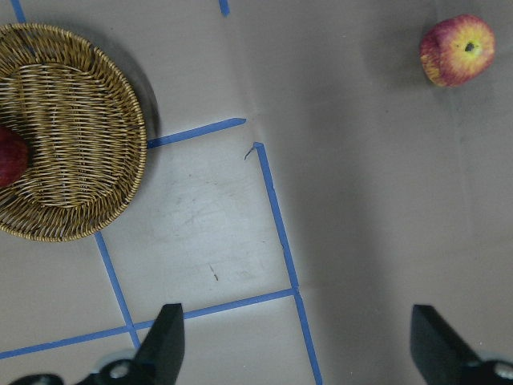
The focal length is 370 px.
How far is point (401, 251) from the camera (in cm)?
49.1
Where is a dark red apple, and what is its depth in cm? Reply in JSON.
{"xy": [13, 147], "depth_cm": 42.9}
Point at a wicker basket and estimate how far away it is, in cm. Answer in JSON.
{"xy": [68, 100], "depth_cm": 45.2}
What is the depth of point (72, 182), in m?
0.473
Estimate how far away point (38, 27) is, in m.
0.410
